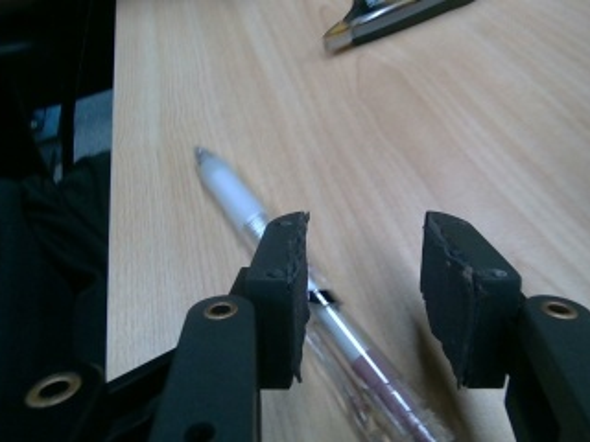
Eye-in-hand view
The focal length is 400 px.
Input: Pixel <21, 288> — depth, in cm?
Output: Approximately 21.8 centimetres.
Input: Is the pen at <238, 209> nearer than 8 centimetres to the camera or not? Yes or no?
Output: No.
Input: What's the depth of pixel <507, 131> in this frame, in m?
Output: Approximately 0.143 metres.
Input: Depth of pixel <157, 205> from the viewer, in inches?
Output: Approximately 6.5 inches.
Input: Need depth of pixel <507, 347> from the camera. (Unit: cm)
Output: Approximately 7.0 centimetres.
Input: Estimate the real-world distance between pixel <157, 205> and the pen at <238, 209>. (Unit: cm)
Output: Approximately 3.6 centimetres.
